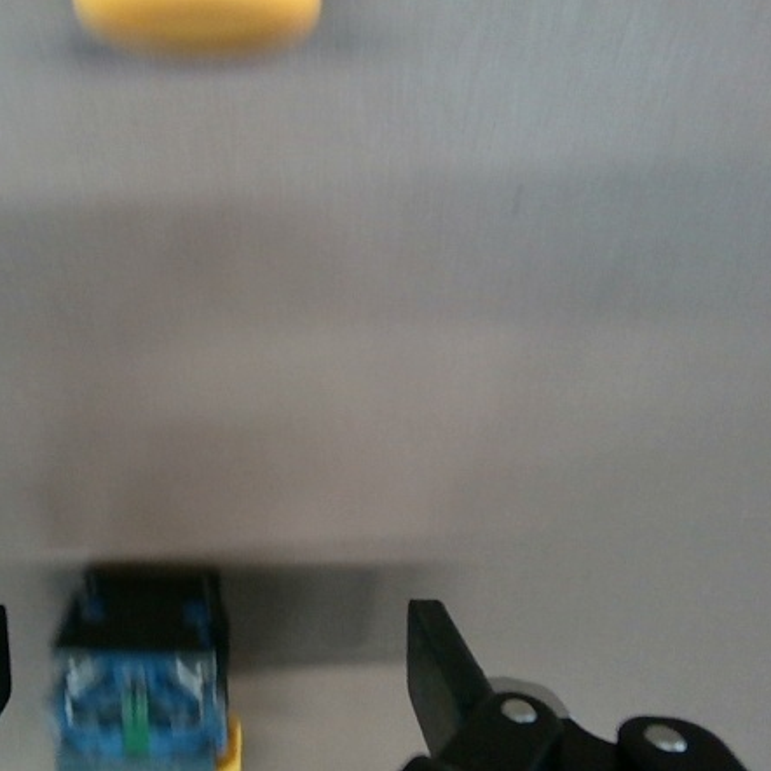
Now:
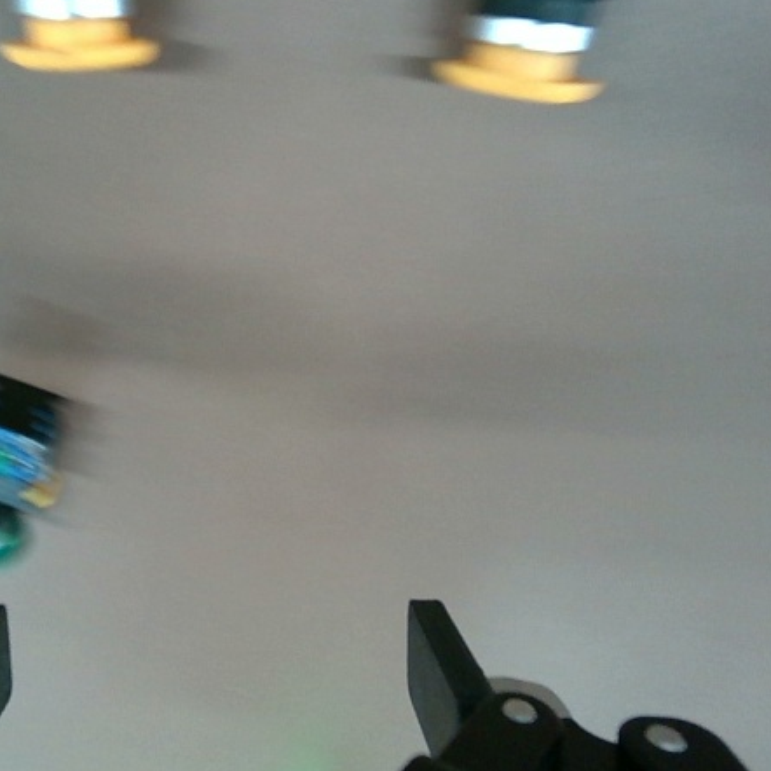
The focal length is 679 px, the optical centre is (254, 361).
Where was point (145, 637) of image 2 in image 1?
out of view
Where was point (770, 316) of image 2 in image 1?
[743, 381]
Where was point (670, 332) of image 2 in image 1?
[599, 430]
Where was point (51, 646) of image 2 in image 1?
out of view
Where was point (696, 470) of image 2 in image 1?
[721, 655]
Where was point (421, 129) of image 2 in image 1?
[108, 162]
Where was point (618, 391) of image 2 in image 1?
[550, 541]
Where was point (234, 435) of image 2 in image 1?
out of view
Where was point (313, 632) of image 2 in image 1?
out of view
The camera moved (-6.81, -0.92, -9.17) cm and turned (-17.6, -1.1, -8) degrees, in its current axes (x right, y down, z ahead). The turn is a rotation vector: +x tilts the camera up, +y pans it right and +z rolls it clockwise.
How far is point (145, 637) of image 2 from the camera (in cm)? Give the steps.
Match in image 1: out of view, so can't triangulate
Depth by eye ≈ 35.7 cm
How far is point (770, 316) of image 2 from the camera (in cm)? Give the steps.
Match in image 1: (743, 381)
Lens distortion: small
Without the rotation = (743, 381) rotated by (17.6, 1.1, 8) degrees = (782, 240)
Shift in y = 240 - 316 = -76 px
Pixels from centre = 240 - 361 = -121 px
Depth = (focal length * move down - pixels from centre * move ahead) / shift = (679 * (-0.92) - (-121) * (-9.17)) / (-76) = (-624.68 - 1109.57) / (-76) = -1734.25 / (-76) = 22.8 cm
